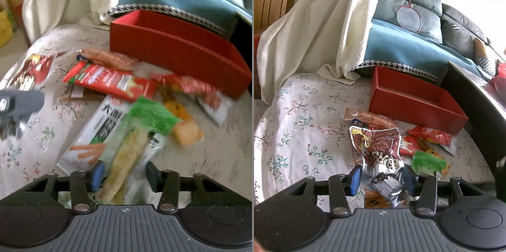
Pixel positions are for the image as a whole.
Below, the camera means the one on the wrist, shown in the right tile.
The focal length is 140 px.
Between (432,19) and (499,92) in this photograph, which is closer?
(499,92)

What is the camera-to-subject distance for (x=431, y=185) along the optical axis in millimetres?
84

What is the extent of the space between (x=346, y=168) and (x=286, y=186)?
0.354ft

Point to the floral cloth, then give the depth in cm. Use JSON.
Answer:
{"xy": [294, 126], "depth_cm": 25.1}

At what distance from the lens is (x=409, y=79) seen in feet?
1.534

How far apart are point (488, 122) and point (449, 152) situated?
17.9cm

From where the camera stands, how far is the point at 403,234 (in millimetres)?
44

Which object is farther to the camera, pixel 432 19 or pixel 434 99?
pixel 432 19

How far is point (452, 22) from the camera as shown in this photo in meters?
0.977

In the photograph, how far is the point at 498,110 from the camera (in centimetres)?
31.5

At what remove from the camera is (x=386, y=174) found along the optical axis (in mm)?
134

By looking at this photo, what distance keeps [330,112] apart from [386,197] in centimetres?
24.0

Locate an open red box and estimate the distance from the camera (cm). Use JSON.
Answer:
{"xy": [420, 110], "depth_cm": 34.2}

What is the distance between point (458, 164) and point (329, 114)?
33.4cm

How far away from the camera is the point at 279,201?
55mm

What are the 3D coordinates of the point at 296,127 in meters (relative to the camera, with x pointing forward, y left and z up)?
(0.251, 0.165, 0.000)

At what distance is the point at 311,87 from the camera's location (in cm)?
35.0

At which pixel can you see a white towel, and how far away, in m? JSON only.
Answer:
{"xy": [307, 38], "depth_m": 0.319}

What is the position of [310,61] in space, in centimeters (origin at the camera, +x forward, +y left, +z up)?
(38.3, 21.5, 20.3)

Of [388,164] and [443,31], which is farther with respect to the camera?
[443,31]
